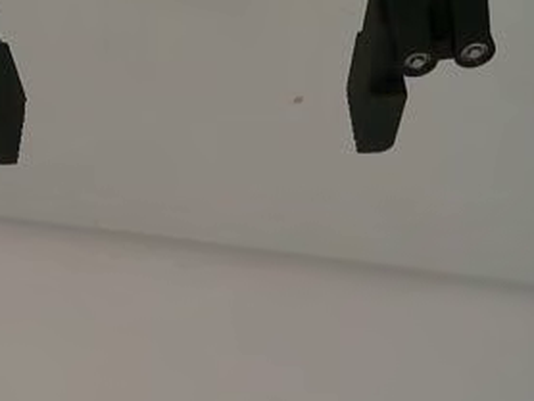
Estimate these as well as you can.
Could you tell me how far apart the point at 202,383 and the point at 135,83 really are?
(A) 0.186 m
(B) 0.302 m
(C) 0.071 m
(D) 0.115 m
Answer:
(A) 0.186 m
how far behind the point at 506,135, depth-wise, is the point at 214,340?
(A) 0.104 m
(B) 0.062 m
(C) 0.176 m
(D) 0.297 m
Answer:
(B) 0.062 m
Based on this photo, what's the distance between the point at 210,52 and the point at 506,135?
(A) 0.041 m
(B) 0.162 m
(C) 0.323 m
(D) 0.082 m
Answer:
(B) 0.162 m
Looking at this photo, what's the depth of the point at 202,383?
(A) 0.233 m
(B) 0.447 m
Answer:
(B) 0.447 m
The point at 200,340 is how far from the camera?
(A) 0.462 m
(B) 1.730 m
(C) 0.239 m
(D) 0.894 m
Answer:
(A) 0.462 m
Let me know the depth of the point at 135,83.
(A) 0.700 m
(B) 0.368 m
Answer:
(B) 0.368 m
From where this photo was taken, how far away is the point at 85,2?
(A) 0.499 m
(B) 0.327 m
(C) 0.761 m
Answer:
(B) 0.327 m
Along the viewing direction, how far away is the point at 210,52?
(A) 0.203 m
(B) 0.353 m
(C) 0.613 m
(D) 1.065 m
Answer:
(B) 0.353 m
